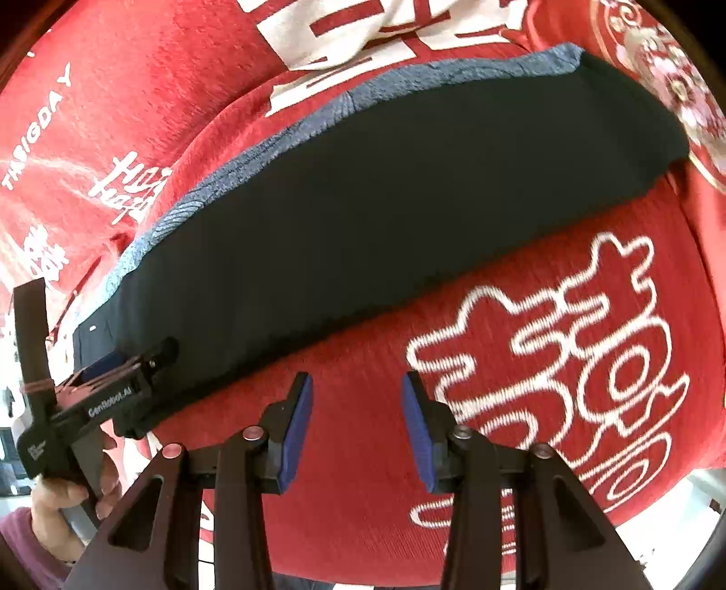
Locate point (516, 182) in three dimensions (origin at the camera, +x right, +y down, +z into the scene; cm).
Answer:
(8.6, -6.9, 12.1)

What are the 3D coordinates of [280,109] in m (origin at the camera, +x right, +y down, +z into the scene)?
(-0.076, -0.203, 0.219)

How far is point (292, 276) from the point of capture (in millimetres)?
159

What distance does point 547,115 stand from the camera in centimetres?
11.6

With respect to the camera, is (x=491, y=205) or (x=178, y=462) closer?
(x=178, y=462)

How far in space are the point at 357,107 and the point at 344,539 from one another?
0.283m

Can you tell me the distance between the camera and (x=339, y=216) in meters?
0.153

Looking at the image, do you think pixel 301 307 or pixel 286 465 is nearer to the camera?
pixel 286 465

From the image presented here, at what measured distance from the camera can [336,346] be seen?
147 millimetres

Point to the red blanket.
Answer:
(345, 490)

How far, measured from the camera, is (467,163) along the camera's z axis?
131 millimetres

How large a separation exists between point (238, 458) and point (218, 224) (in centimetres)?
17.9

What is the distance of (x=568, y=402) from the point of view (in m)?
0.102

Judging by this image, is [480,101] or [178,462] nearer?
[178,462]

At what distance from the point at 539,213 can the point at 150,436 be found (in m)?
0.357

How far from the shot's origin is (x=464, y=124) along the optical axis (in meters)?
0.133

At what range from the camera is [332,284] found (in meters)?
0.150

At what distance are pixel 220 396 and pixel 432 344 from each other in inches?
5.66
